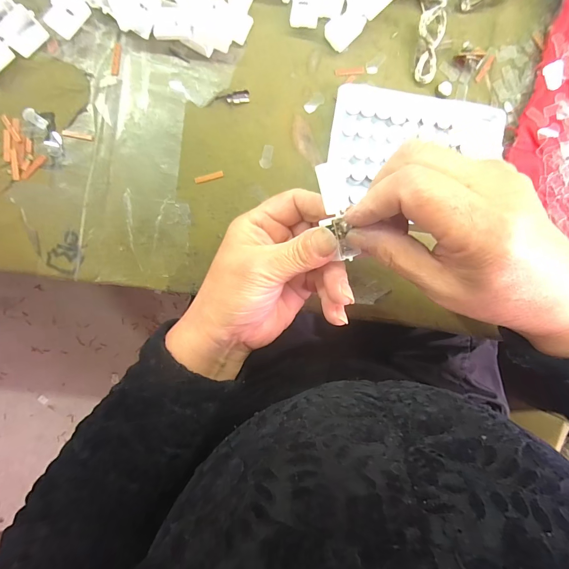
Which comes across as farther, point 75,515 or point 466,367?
point 466,367

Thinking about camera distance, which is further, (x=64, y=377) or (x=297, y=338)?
(x=64, y=377)

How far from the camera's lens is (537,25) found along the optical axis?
9.82 inches

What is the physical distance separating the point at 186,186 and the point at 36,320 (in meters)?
1.011

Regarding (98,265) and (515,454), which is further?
(98,265)

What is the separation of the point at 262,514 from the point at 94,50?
1.025 feet

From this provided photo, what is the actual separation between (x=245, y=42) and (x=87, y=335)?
997 millimetres

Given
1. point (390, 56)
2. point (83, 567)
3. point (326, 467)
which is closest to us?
point (326, 467)

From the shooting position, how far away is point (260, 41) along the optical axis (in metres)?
0.241

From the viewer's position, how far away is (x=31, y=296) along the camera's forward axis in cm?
96.9

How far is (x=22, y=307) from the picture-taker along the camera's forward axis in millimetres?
967

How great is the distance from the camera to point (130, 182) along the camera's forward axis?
0.791 ft

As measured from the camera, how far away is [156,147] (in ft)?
0.794

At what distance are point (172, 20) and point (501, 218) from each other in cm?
24.9

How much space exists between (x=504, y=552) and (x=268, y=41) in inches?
12.79

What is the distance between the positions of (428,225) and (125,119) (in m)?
0.227

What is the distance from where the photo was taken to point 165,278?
0.814 feet

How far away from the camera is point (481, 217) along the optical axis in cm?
12.9

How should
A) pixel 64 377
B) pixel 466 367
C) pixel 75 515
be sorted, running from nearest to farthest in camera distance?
pixel 75 515, pixel 466 367, pixel 64 377

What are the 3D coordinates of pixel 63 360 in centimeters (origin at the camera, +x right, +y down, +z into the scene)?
(-67.3, 23.0, 98.1)

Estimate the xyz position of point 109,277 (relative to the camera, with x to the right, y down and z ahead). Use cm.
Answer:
(-13.2, -0.5, 24.4)

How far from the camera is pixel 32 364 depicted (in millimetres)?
973

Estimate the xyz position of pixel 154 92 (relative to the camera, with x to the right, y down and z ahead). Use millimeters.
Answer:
(-96, -143, 240)
